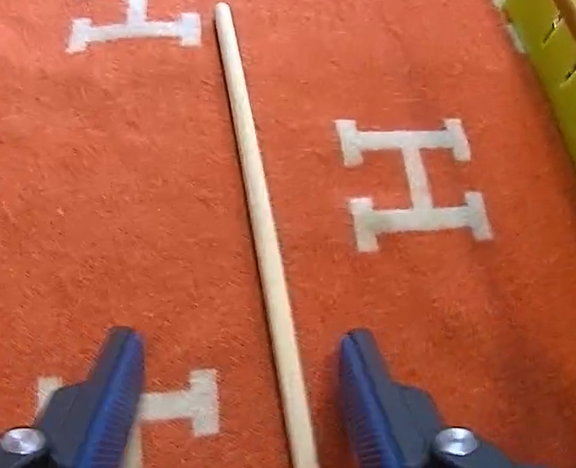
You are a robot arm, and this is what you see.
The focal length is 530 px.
<question>Tell me which of the point at [530, 168] and the point at [468, 372] is more distant from the lens.</question>
<answer>the point at [530, 168]</answer>
<question>If I drew a straight line from the point at [533, 359] to the point at [370, 92], how long would it be (centimetres)?</question>
<answer>10.1 cm</answer>
<question>the depth at the point at [533, 359] (centimetres)?</question>
<answer>14.3 cm</answer>
<question>Range to the point at [343, 34] (centimetres)?</question>
<answer>18.0 cm</answer>
<question>From this vantage point, how far off is the point at [315, 237] (centimetres)?</question>
<answer>14.7 cm</answer>
<question>does the point at [546, 438] exceed 20 cm in distance from the camera</question>
<answer>no</answer>
